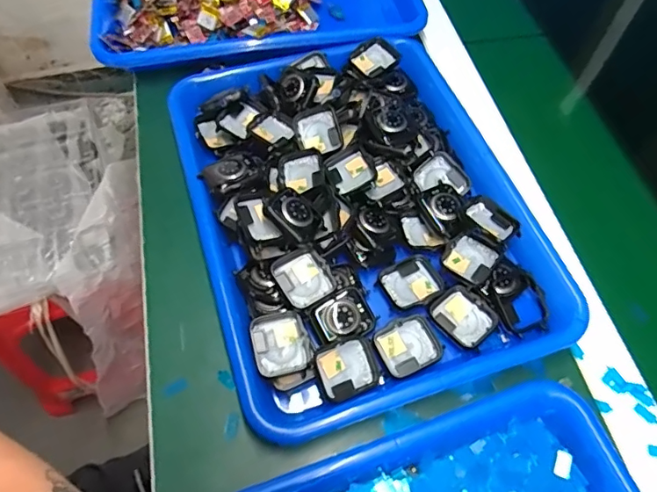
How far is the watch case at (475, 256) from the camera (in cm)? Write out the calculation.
Edge pixels: (447, 243), (492, 271)
True size ≈ 4.0 cm
Apparent size = √((492 − 447)² + (271 − 243)²) = 53 px
Focal length ≈ 500 px
Depth = focal length × true size ÷ apparent size = 500 × 4.0 ÷ 53 = 37.7 cm
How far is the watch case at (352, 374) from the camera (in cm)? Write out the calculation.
Edge pixels: (319, 379), (376, 359)
True size ≈ 4.2 cm
Apparent size = √((376 − 319)² + (379 − 359)²) = 60 px
Depth = focal length × true size ÷ apparent size = 500 × 4.2 ÷ 60 = 35.0 cm
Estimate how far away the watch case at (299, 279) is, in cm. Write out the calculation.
Edge pixels: (289, 253), (317, 302)
True size ≈ 4.0 cm
Apparent size = √((317 − 289)² + (302 − 253)²) = 56 px
Depth = focal length × true size ÷ apparent size = 500 × 4.0 ÷ 56 = 35.7 cm
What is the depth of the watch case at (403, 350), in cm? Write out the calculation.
Edge pixels: (381, 359), (432, 332)
True size ≈ 4.1 cm
Apparent size = √((432 − 381)² + (359 − 332)²) = 58 px
Depth = focal length × true size ÷ apparent size = 500 × 4.1 ÷ 58 = 35.3 cm
